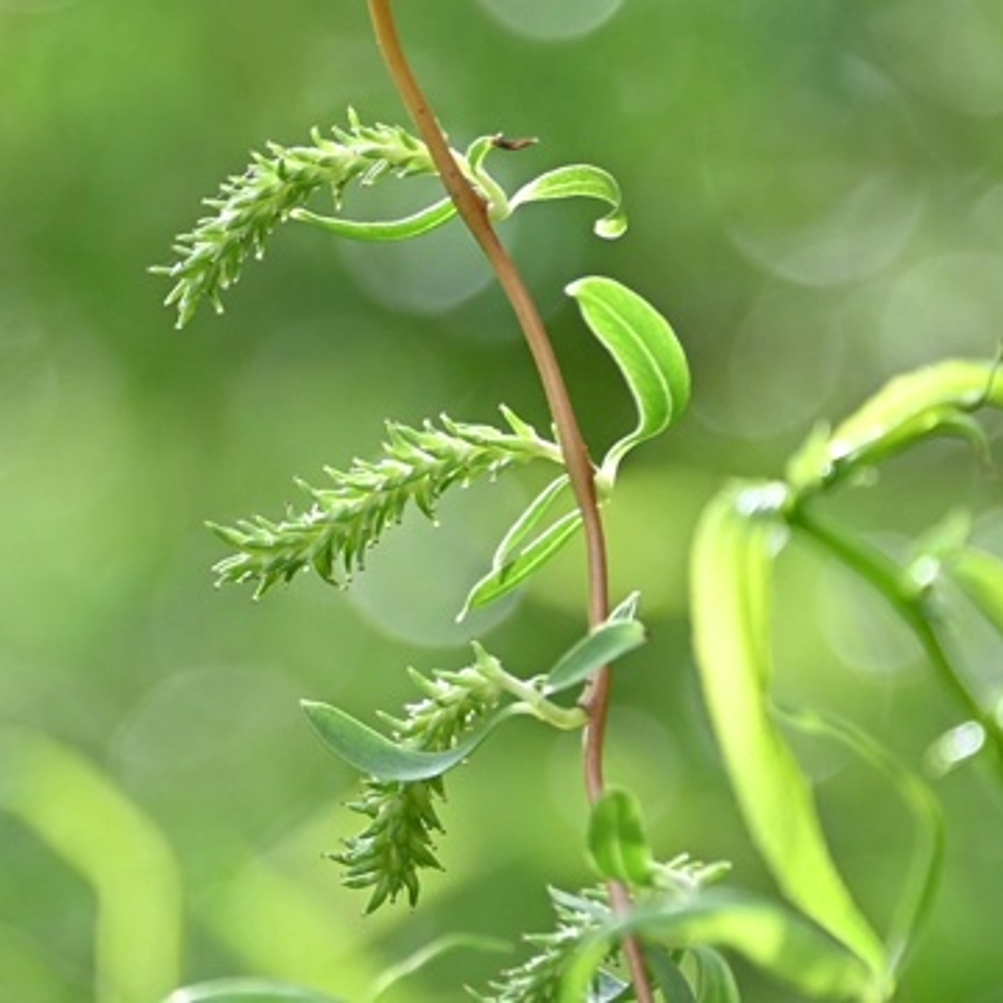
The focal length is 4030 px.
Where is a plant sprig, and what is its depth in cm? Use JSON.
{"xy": [374, 500], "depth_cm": 29.2}
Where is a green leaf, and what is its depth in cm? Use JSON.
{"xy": [748, 709], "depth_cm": 27.3}
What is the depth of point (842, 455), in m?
0.280
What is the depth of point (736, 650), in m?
0.274
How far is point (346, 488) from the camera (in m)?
0.294
